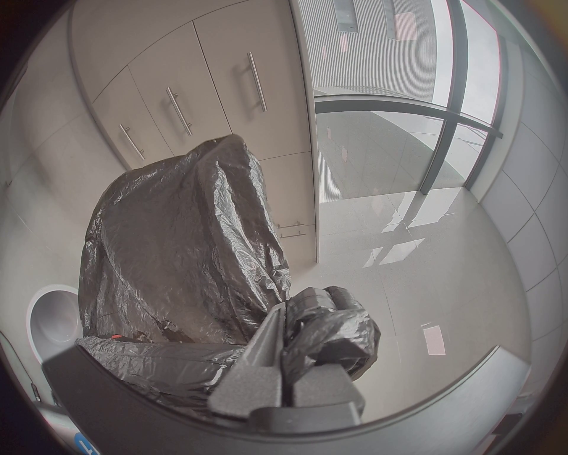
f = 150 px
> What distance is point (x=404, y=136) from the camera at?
Approx. 81.6 cm
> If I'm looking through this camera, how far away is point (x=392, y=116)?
Approx. 69.6 cm
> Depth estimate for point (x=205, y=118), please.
Approx. 34.2 cm
